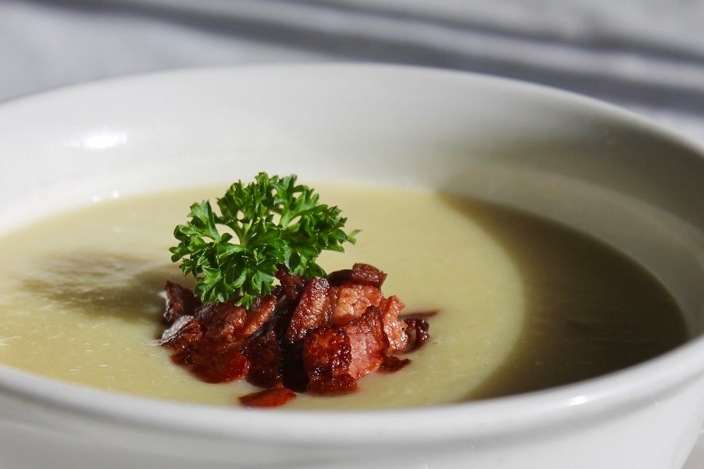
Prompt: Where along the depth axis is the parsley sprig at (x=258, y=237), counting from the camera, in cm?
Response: Looks like 27.8 cm.

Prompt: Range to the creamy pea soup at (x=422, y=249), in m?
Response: Close to 0.317 m.

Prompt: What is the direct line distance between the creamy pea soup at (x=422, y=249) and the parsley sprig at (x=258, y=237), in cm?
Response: Approximately 4.8 cm.

